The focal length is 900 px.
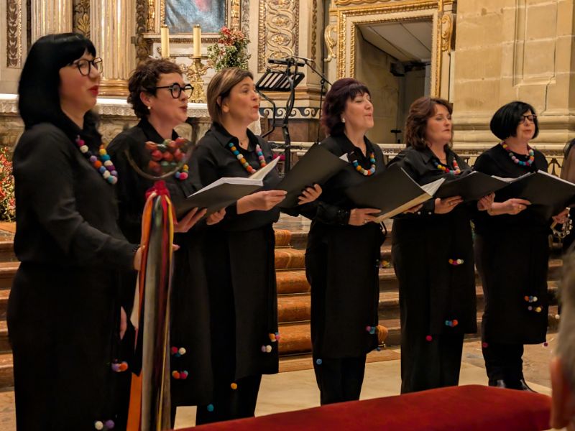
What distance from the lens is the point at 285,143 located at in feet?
29.0

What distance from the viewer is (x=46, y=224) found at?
2.42 meters

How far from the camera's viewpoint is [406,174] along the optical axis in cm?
335

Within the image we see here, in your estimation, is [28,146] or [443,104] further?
[443,104]

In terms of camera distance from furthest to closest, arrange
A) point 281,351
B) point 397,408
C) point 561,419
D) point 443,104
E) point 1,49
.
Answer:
point 1,49, point 281,351, point 443,104, point 397,408, point 561,419

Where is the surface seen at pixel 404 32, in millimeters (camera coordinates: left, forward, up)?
(-1480, 11352, 2318)

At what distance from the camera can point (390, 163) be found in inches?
157

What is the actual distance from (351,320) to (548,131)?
4.51 m

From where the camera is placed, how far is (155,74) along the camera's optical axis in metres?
3.22

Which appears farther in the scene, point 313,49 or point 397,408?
point 313,49

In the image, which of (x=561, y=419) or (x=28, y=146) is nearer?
(x=561, y=419)

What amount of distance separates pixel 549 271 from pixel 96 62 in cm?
501

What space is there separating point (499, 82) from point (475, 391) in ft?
20.9

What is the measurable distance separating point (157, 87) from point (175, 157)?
30.7 inches

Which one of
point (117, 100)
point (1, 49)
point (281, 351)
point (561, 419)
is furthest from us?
point (1, 49)

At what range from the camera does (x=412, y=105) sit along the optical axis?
416 centimetres

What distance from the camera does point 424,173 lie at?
4039mm

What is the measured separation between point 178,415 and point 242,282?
3.80ft

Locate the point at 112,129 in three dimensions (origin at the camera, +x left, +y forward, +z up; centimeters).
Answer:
(140, 715, 69)

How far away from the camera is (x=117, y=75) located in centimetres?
1101

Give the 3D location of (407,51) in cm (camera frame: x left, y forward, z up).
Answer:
(-159, 1180, 216)

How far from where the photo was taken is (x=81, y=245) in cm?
241

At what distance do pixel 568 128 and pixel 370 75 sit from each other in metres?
4.40
